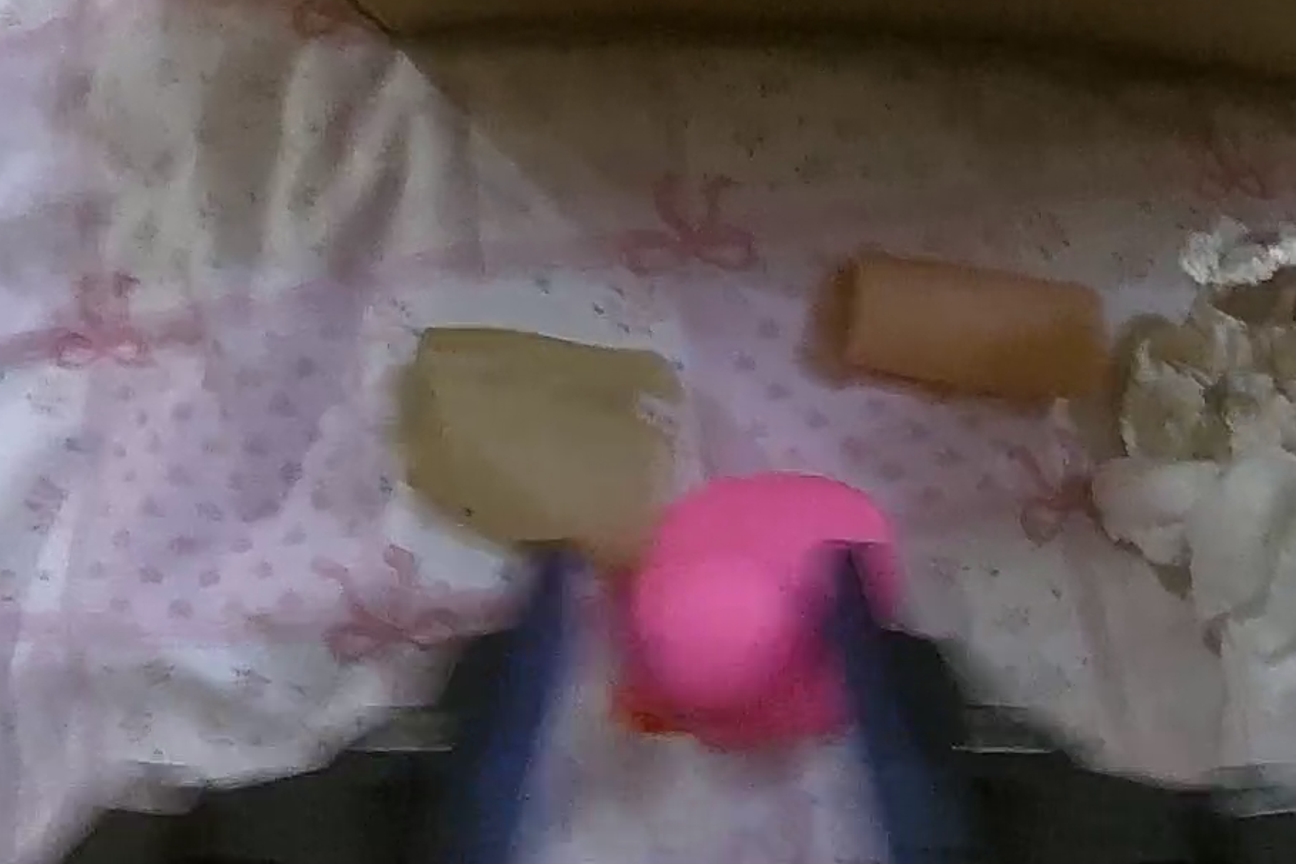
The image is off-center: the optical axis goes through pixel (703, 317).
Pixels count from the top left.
Find the tan pouch in the camera frame (x right, y down, z forward) and report its coordinates in centimeters.
Answer:
(-2.6, 1.5, 14.1)
Give me the signed offset of the peach roll from the camera along each of the axes x right, y down, z forward, in centimeters.
Answer:
(5.1, 0.0, 16.2)
I need the 3D location of the cream ruffled scrunchie in the camera's coordinate frame (x right, y down, z forward). What is it in centimeters?
Answer:
(10.1, 2.2, 14.7)
How is the pink toy positioned relative to the camera? Give its x, y, z in centimeters, where the axes are x right, y down, z forward.
Answer:
(0.7, 3.9, 12.1)
